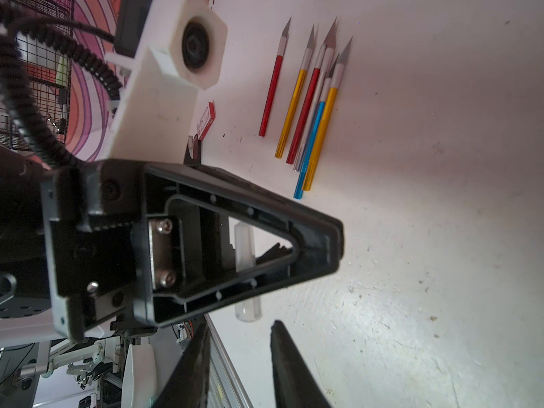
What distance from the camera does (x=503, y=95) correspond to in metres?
0.150

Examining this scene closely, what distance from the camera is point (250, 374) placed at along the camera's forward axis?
30.1 cm

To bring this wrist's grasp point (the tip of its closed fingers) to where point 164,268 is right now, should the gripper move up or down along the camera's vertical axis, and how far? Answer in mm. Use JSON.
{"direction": "up", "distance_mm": 23}

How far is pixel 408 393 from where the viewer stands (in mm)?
170

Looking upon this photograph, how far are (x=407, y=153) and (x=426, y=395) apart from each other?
0.500 feet

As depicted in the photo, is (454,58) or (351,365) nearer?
(454,58)

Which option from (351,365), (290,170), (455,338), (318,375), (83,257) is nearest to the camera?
(83,257)

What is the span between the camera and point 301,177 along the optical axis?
0.253m

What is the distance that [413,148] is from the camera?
0.182 meters

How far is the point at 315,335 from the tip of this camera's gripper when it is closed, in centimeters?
16.1

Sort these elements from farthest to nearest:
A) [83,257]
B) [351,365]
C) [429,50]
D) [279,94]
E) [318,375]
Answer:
[279,94]
[318,375]
[351,365]
[429,50]
[83,257]

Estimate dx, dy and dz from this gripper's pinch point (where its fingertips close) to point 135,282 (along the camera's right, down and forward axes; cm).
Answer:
(-5.3, -1.5, 0.7)

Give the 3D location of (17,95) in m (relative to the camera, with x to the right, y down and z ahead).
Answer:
(-0.100, -0.040, 0.077)

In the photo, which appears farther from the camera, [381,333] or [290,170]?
[290,170]

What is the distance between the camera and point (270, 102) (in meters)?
0.313

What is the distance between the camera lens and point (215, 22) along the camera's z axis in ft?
0.386

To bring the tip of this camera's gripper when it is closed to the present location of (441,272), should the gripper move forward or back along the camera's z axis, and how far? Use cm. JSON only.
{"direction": "forward", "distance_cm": 6.9}

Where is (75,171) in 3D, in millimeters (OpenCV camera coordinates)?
(-81, -12, 84)

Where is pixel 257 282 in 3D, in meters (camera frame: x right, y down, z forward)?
(-0.007, 0.029, 0.090)

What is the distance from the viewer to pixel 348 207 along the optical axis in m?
0.217

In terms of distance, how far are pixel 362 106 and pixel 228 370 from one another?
0.367m

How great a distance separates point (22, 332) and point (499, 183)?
0.511 metres

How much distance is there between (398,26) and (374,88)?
45 mm

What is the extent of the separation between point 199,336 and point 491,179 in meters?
0.176

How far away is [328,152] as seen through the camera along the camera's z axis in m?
0.239

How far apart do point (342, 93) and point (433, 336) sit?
0.644 ft

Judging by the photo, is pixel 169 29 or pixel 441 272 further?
pixel 441 272
